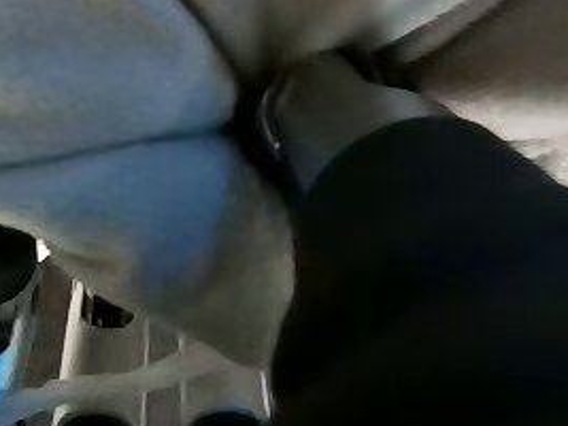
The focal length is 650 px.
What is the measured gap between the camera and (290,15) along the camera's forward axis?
8.1cm

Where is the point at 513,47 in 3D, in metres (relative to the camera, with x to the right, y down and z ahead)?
(0.030, -0.022, 0.092)

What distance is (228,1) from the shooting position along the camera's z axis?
0.075m

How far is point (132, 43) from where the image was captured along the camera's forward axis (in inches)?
2.75

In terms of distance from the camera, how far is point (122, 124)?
0.245ft

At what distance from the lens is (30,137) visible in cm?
7.0

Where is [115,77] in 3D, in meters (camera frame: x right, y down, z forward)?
(-0.019, -0.015, 0.071)

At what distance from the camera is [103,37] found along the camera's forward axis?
6.8 cm

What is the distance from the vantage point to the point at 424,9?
8.7cm

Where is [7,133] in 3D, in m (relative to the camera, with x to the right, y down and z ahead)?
(-0.031, -0.009, 0.068)

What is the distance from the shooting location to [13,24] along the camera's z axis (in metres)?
0.062

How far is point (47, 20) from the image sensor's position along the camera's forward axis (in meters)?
0.064
